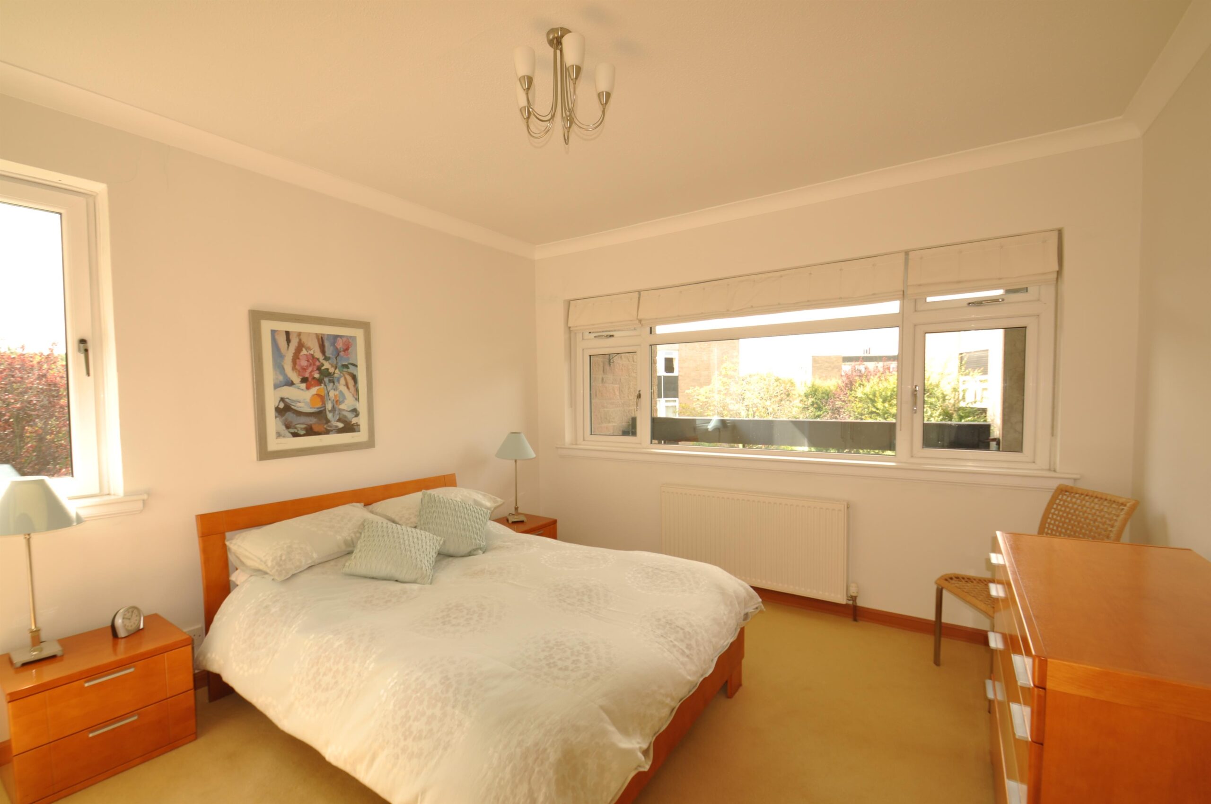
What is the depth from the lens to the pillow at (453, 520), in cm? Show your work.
Edge pixels: (417, 524), (487, 524)
Physical size parallel to the image plane ≈ 39.6 cm
Size in pixels = 487 - 417 = 70 px
Focal length ≈ 500 px
Distance from the camera = focal length × physical size / size in pixels = 500 × 39.6 / 70 = 282.9 cm
